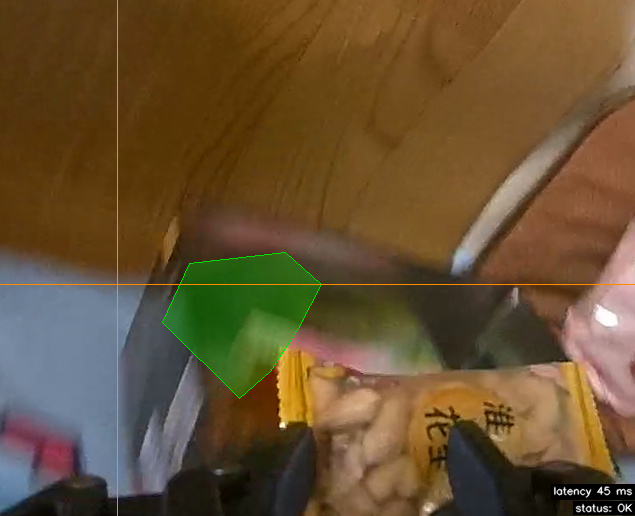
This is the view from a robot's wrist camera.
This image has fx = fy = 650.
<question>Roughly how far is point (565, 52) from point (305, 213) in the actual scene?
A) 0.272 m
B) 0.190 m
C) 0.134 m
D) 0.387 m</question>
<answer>B) 0.190 m</answer>
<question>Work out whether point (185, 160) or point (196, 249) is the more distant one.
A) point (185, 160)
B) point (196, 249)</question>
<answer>A) point (185, 160)</answer>
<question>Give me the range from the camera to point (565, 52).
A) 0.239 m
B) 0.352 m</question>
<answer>B) 0.352 m</answer>
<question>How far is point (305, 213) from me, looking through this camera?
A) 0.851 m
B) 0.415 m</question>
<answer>B) 0.415 m</answer>
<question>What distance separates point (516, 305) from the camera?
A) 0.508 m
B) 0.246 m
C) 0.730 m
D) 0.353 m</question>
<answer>D) 0.353 m</answer>
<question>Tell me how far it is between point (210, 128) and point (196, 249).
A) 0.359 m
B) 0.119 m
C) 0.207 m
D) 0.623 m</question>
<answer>B) 0.119 m</answer>
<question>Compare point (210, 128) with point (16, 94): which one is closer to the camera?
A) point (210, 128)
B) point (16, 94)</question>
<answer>B) point (16, 94)</answer>
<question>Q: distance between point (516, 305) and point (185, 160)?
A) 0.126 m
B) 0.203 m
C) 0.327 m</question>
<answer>B) 0.203 m</answer>
